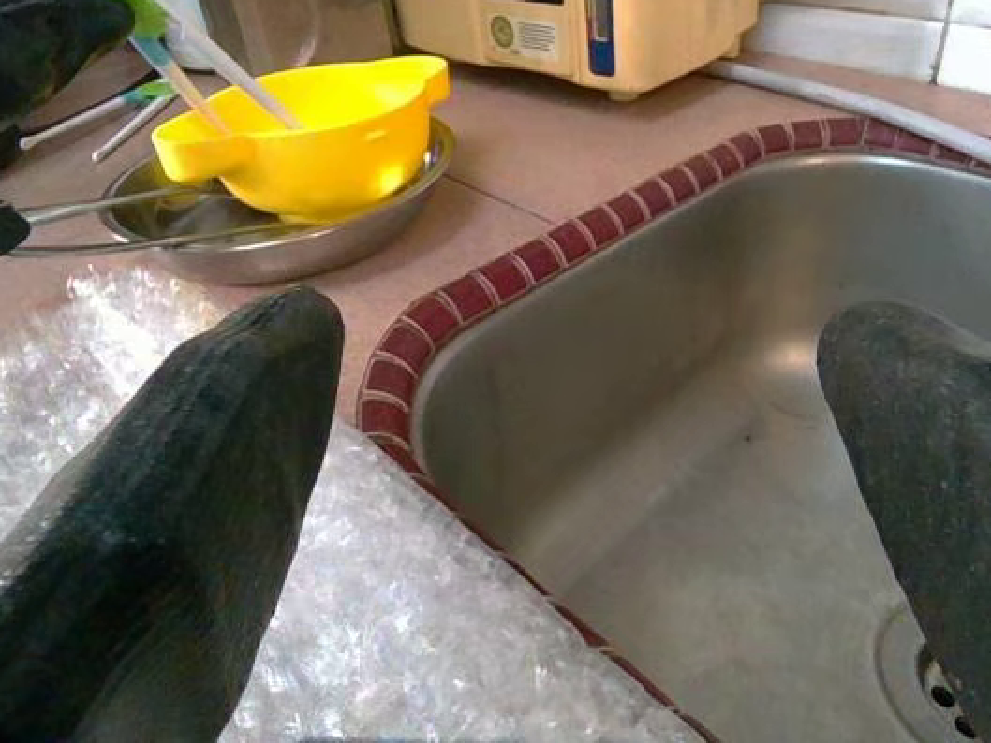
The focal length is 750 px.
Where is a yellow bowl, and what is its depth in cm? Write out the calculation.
Location: (360, 145)
Endpoints: (162, 161), (428, 131)
Size in the image = √((428 - 162)² + (161 - 131)²) = 268 px
Real size ≈ 11.2 cm
Depth = focal length × real size / size in the image = 750 × 11.2 / 268 = 31.3 cm
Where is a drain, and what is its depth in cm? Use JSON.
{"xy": [896, 648], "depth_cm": 32.4}
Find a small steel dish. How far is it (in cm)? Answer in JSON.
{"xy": [268, 251], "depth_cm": 30.1}
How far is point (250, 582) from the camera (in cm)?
7.1
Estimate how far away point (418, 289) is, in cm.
31.0
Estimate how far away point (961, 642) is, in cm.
7.2
